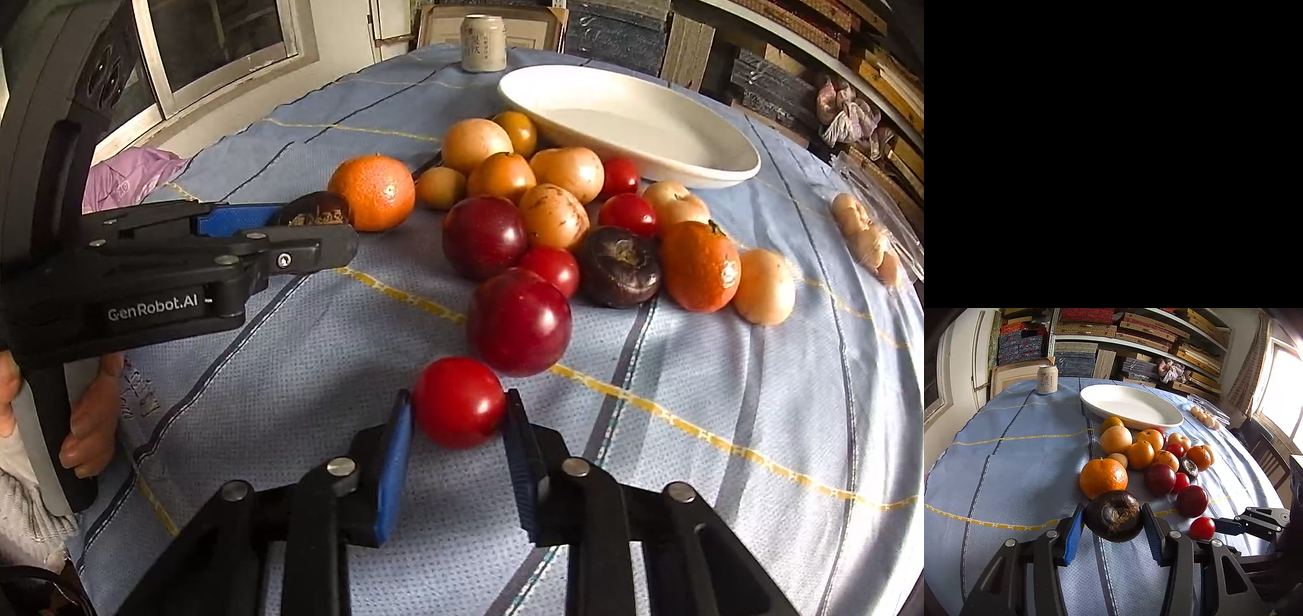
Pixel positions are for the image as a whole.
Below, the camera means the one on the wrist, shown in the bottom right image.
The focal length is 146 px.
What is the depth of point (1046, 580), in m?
0.042
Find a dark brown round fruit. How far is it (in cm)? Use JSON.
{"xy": [1116, 516], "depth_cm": 10.5}
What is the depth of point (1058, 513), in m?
0.136
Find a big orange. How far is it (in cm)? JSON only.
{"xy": [1103, 477], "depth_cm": 12.9}
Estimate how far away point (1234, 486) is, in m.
0.229
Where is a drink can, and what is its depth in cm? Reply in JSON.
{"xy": [1047, 379], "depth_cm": 32.8}
